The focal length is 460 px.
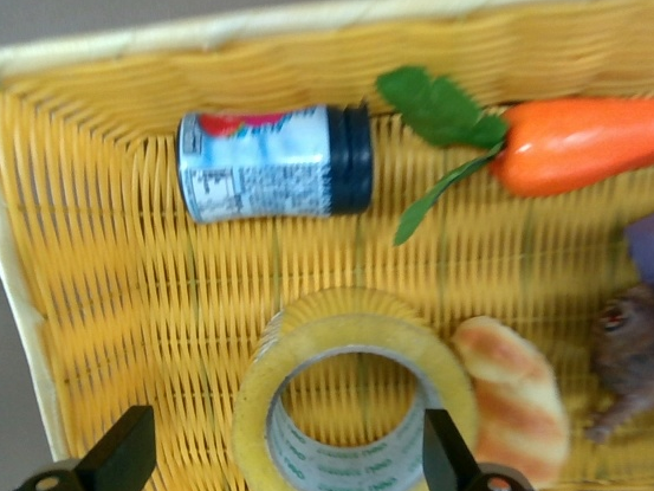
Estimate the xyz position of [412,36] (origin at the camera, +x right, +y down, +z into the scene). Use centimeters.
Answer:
(3.1, -7.7, 16.8)

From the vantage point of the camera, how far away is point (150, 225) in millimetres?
235

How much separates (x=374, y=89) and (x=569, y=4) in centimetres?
7.7

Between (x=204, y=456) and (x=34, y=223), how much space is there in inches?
6.37

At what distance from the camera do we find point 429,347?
0.657 ft

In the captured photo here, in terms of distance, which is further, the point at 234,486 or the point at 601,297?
the point at 234,486

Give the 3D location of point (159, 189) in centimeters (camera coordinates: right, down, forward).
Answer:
(-8.5, -2.8, 23.0)

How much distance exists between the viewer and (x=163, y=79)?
0.179 meters

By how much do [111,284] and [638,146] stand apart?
252mm

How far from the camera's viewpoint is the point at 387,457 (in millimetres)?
240

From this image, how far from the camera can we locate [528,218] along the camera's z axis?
0.773 feet

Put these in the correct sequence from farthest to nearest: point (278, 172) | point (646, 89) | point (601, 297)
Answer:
point (601, 297) > point (646, 89) > point (278, 172)

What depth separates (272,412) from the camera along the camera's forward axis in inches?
8.01

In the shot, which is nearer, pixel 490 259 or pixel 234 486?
pixel 490 259

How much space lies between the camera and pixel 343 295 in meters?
0.238

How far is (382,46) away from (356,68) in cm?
1.5

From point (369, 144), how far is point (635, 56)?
11.8 cm

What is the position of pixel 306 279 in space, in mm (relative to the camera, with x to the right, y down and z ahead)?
(-11, 18, 242)

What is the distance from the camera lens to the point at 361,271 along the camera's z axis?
243mm

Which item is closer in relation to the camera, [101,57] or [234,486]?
[101,57]

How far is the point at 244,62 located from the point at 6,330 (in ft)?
0.673

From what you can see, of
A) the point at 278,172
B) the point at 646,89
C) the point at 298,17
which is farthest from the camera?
the point at 646,89

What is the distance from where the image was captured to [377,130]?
0.750 ft
